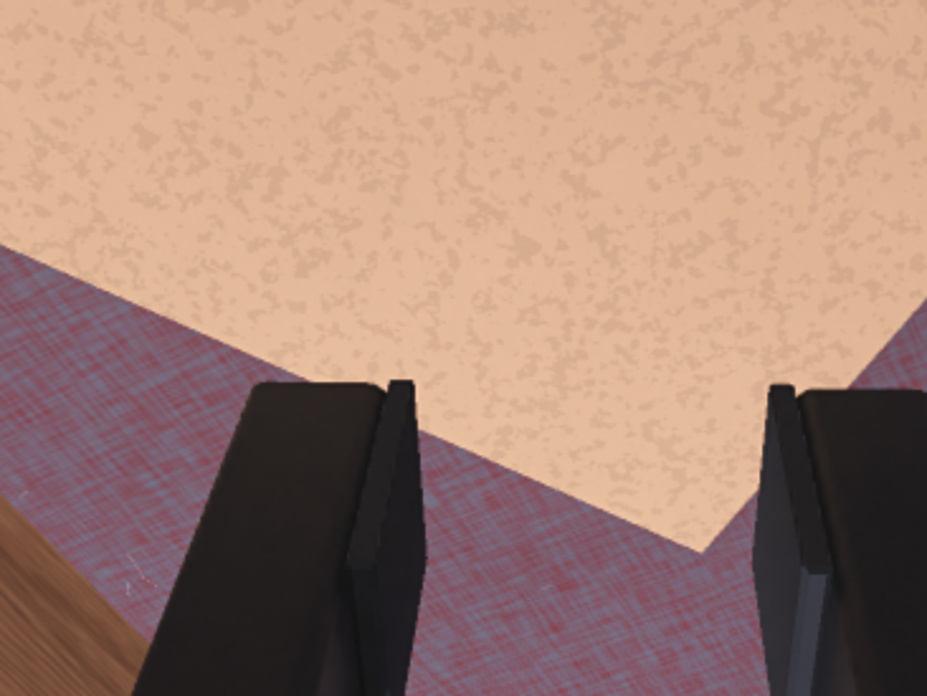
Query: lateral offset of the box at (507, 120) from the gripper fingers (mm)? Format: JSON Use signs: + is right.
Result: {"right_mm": -15}
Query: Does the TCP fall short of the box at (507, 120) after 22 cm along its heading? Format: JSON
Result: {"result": false}
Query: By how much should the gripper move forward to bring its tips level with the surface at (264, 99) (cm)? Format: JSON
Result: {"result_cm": 11.8}
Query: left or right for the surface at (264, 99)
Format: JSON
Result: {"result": "left"}
